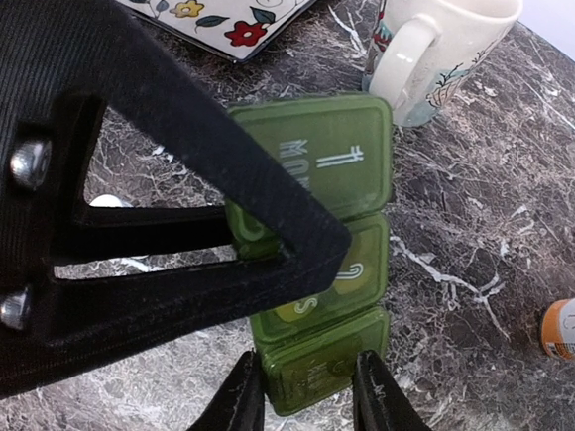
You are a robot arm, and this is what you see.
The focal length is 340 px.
Would shifting the gripper to the left, as the camera sees it, shrink its sideways misalignment with the cream mug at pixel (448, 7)?

no

Where would you grab the cream mug, its left or right side, to pull it out toward the nearest side edge of the image?

right

